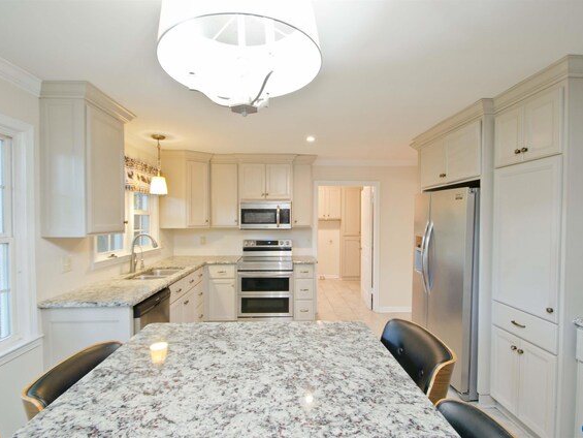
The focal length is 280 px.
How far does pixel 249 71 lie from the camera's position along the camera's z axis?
95 centimetres

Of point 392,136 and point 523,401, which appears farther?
point 392,136

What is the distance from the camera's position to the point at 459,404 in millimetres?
872

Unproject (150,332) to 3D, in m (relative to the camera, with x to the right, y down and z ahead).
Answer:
(-0.71, 0.57, 1.40)

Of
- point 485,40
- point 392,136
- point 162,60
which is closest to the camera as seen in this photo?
point 162,60

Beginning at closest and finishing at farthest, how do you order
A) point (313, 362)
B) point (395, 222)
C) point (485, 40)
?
point (313, 362) → point (485, 40) → point (395, 222)

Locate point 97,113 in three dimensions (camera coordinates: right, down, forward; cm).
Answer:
(-139, -76, 200)

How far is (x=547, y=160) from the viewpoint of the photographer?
65.6 inches

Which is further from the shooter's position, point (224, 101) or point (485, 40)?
point (485, 40)

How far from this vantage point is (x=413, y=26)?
1263 mm

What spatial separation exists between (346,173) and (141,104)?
2.91 m

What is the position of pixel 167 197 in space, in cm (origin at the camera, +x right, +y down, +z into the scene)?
(-163, -28, 368)

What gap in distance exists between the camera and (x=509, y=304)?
6.39 feet

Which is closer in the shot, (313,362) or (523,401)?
(313,362)

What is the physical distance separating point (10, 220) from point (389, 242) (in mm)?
4150

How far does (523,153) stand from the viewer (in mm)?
1813

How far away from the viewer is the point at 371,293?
4.39 metres

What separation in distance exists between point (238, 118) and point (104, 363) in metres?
2.00

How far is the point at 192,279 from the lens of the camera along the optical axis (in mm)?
3216

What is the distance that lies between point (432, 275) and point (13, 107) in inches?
130

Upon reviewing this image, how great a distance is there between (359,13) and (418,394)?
1476 mm

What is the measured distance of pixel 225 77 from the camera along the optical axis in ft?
3.23

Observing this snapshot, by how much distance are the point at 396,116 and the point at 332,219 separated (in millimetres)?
4185
